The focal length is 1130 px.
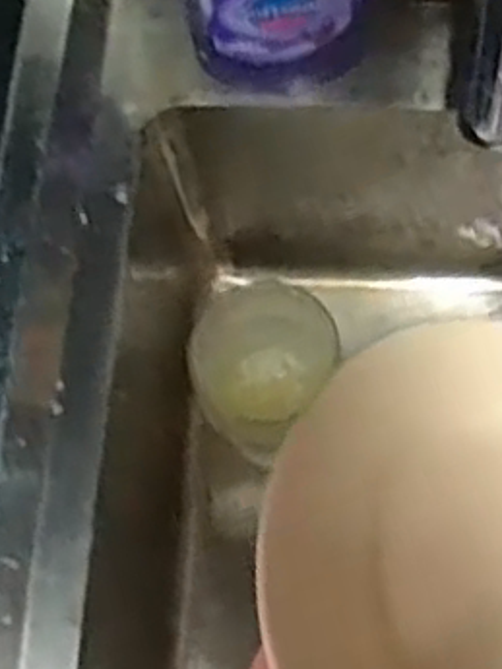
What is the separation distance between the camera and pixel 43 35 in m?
0.640

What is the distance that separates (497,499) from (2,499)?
0.771ft

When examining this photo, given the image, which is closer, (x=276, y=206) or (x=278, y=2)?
(x=278, y=2)

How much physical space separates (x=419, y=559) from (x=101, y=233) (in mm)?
244

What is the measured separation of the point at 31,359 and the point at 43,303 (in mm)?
29

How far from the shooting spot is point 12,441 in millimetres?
575

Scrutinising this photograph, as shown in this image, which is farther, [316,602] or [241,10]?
[241,10]

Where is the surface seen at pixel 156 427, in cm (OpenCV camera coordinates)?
(-5.9, 5.7, 73.0)

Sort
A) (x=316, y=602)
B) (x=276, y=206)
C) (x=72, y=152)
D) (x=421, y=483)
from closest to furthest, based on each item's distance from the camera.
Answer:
(x=316, y=602) → (x=421, y=483) → (x=72, y=152) → (x=276, y=206)

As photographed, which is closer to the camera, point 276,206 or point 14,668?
point 14,668

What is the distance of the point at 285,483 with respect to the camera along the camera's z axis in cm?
47.7

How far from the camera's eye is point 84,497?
1.884 ft

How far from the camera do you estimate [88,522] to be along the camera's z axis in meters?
0.573

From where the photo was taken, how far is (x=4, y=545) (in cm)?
56.0

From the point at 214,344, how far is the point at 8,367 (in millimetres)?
171

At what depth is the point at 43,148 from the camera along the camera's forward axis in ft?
2.025

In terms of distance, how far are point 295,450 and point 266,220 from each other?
0.354 meters

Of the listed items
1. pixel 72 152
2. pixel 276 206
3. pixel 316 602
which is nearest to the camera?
pixel 316 602

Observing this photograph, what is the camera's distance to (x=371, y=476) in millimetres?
500

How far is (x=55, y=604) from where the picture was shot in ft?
1.840

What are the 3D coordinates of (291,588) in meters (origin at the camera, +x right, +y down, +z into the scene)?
(0.017, 0.099, 0.458)

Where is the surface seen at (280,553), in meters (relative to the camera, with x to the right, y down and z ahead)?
(0.012, 0.086, 0.460)

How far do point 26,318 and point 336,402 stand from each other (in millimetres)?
178
